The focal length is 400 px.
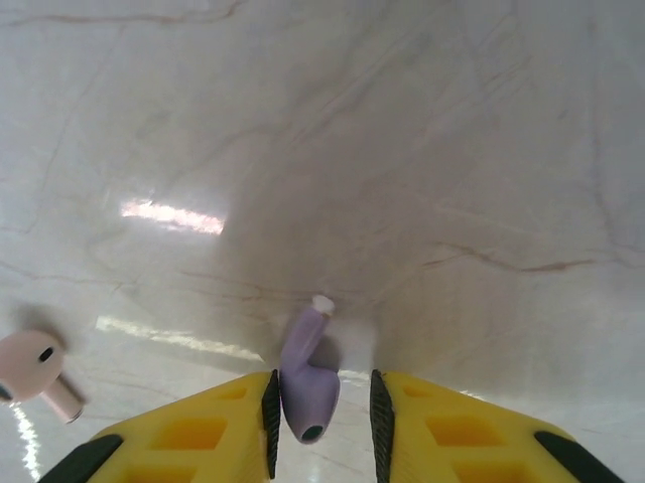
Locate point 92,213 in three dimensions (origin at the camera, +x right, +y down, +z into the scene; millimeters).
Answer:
(-46, -6, 80)

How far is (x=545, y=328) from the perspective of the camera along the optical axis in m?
0.083

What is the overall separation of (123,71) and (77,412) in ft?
0.307

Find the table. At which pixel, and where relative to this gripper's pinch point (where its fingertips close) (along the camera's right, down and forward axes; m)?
[423, 151], offset (0.017, -0.051, -0.025)

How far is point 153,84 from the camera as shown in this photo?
0.067 m

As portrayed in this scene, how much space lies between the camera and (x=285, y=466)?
11.6 cm

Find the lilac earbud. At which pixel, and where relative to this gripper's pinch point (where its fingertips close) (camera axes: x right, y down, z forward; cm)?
(305,374), offset (-0.4, -0.4, -0.1)

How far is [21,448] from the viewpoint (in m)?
0.125

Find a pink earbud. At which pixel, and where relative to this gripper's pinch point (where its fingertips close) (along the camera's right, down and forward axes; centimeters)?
[38,370], offset (-6.7, -0.5, 0.0)

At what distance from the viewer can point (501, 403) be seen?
9.5cm

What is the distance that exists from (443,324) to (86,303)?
0.082m

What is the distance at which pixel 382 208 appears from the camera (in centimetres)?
7.4

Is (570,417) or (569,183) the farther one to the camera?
(570,417)

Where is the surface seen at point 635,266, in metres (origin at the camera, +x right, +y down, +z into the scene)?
(0.060, 0.004, 0.074)

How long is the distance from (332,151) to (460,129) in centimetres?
2.2

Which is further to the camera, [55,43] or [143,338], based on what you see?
[143,338]

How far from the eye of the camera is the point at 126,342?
0.098 metres

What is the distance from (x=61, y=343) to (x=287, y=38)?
92 millimetres

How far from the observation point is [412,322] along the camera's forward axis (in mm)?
86
